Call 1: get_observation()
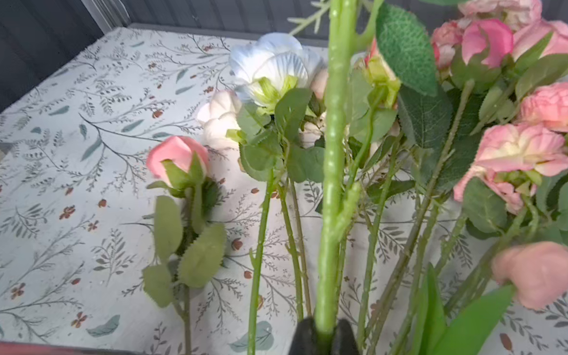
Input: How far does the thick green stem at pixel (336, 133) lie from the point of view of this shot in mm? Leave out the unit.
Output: 85
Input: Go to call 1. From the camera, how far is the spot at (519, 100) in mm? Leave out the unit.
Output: 228
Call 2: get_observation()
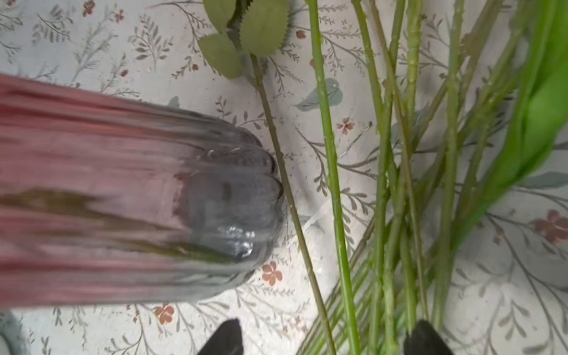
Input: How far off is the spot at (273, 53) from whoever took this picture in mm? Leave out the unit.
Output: 219
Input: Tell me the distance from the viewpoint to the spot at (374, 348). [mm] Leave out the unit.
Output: 174
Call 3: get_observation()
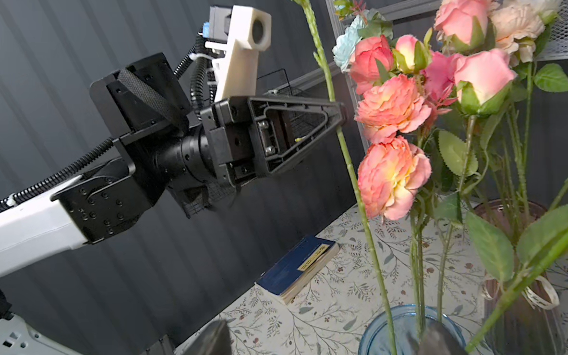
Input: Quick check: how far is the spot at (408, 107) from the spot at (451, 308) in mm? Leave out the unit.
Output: 437
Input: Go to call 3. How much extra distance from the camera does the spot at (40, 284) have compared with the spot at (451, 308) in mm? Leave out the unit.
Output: 125
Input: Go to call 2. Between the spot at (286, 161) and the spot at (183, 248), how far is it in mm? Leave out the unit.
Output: 96
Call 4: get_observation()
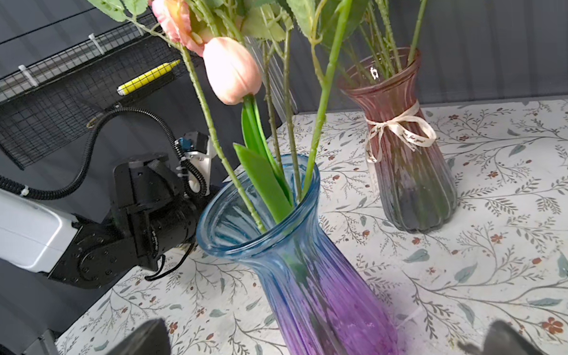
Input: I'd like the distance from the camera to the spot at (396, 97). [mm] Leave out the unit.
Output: 332
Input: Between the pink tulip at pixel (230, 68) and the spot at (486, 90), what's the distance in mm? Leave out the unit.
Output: 595
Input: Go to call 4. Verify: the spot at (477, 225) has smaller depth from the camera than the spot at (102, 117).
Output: yes
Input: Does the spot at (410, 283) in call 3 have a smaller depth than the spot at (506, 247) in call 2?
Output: no
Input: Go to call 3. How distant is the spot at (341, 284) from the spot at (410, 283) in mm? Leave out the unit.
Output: 152
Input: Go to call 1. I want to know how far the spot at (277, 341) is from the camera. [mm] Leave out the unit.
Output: 250
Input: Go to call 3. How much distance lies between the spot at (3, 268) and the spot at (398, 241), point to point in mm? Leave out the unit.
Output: 675
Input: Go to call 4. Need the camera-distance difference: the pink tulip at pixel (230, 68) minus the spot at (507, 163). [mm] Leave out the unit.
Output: -225
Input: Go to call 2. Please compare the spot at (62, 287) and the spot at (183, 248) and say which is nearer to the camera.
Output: spot at (62, 287)
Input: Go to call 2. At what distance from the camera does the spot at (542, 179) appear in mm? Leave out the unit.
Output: 155
